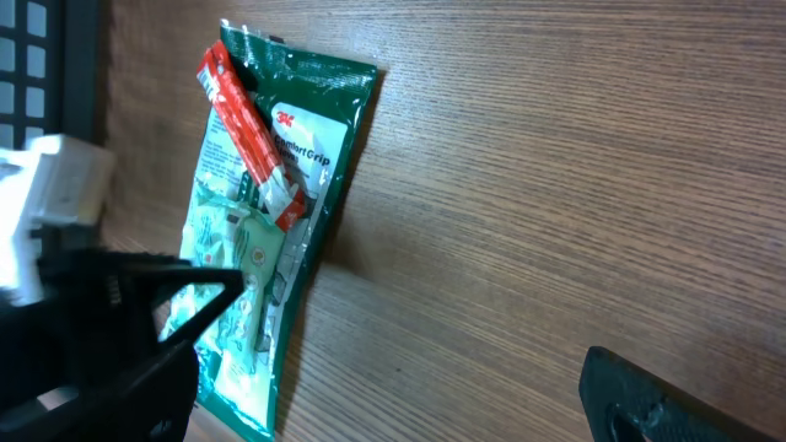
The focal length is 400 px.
Work out where to send the fingers, relative to themselves, to reach the packet seen at [310, 87].
(A) right: 5 cm, then down: 4 cm, then forward: 20 cm (B) left: 5 cm, then down: 4 cm, then forward: 20 cm (C) left: 5 cm, then up: 4 cm, then forward: 20 cm (D) right: 5 cm, then up: 4 cm, then forward: 20 cm
-> (C)
The red stick pack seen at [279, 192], left of the hand or right of it?
(A) right (B) left
-> (B)
